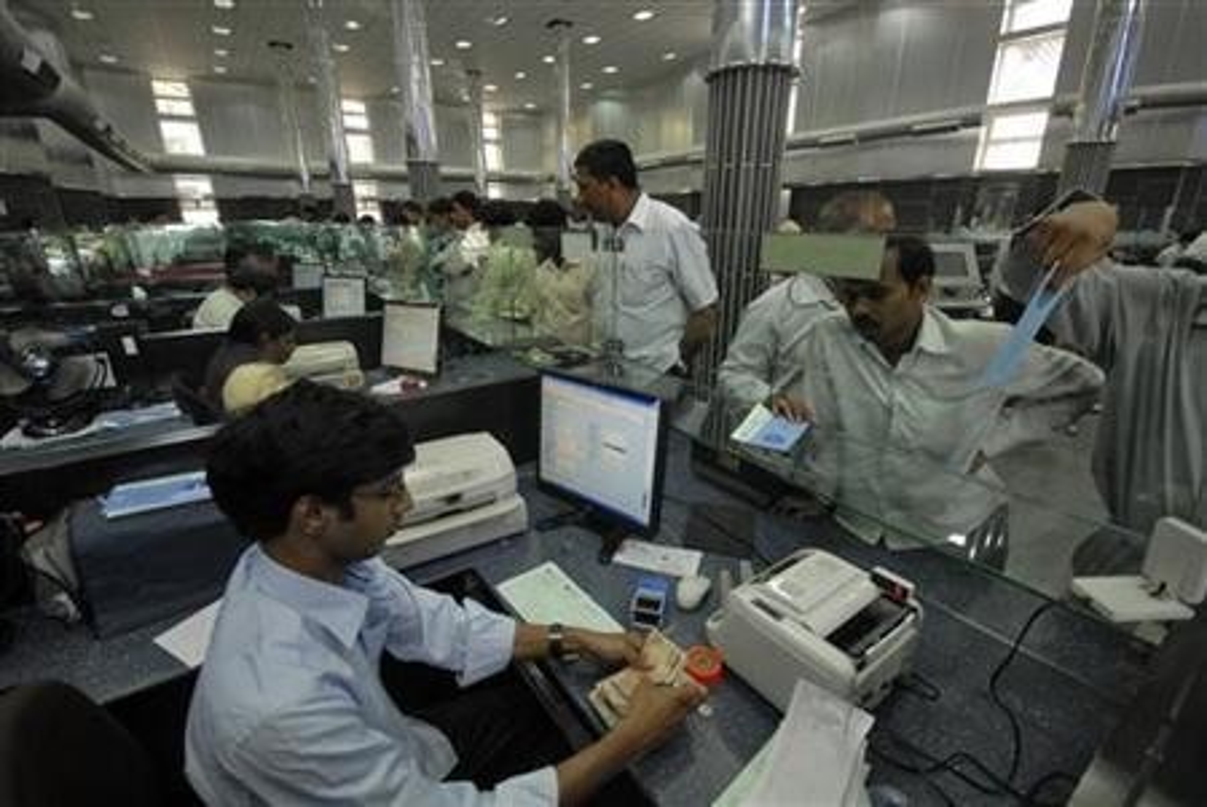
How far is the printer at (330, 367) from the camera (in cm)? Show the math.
Endpoints: (285, 363), (365, 378)
Actual span ≈ 34.6 cm
Span in pixels = √((365 − 285)² + (378 − 363)²) = 81 px
Focal length ≈ 580 px
Distance from the camera = focal length × actual span ÷ span in pixels = 580 × 34.6 ÷ 81 = 247.8 cm
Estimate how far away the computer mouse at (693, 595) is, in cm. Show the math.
Endpoints: (675, 587), (712, 587)
Actual span ≈ 7.3 cm
Span in pixels = 712 − 675 = 37 px
Distance from the camera = focal length × actual span ÷ span in pixels = 580 × 7.3 ÷ 37 = 114.4 cm
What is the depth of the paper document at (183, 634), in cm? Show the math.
Endpoints: (153, 642), (220, 600)
Actual span ≈ 15.4 cm
Span in pixels = √((220 − 153)² + (642 − 600)²) = 79 px
Distance from the camera = focal length × actual span ÷ span in pixels = 580 × 15.4 ÷ 79 = 113.1 cm
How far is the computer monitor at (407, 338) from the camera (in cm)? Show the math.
Endpoints: (410, 302), (410, 372)
Actual span ≈ 31.8 cm
Span in pixels = 372 − 302 = 70 px
Distance from the camera = focal length × actual span ÷ span in pixels = 580 × 31.8 ÷ 70 = 263.5 cm
